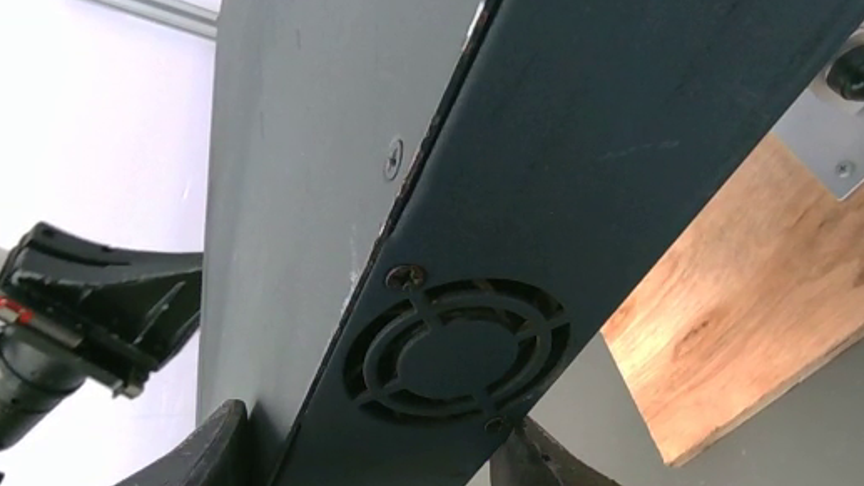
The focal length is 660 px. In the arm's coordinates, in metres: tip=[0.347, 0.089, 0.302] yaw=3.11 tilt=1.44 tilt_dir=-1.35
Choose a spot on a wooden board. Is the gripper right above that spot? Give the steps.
Wooden board: at (784, 273)
Going straight down, the gripper lands at: (379, 413)
Offset right in the picture ≈ -0.047 m (as if seen from straight overhead; perspective puts the point's pixel right of the landing spot)
Offset up in the picture ≈ 0.129 m
Picture right, in the arm's axes = (cos(yaw), sin(yaw)) = (cos(3.11), sin(3.11)) = (-1.000, 0.032)
Picture up, in the arm's axes = (-sin(yaw), cos(yaw)) = (-0.032, -1.000)
Move = offset right · picture right + offset up · picture up = -0.047 · (-1.000, 0.032) + 0.129 · (-0.032, -1.000) = (0.043, -0.131) m
New position = tip + move = (0.347, 0.089) + (0.043, -0.131) = (0.390, -0.042) m
Distance to move = √(0.043² + (-0.131)²) = 0.138 m
Lined up (within 0.02 m)? 0.138 ≥ 0.02, so no
